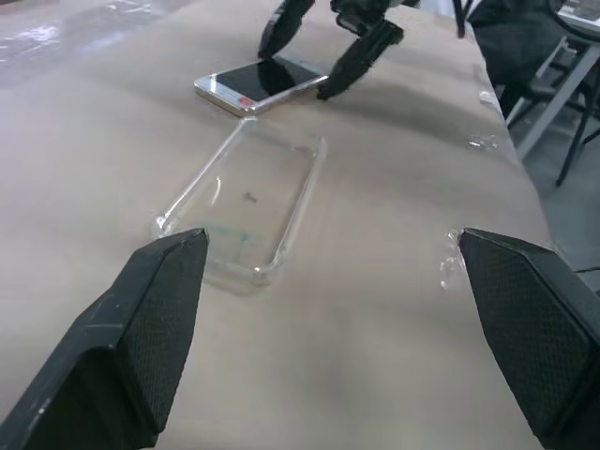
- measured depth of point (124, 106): 236 millimeters
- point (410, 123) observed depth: 302 millimeters
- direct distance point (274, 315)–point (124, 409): 80 millimeters
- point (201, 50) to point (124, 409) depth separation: 277 millimeters
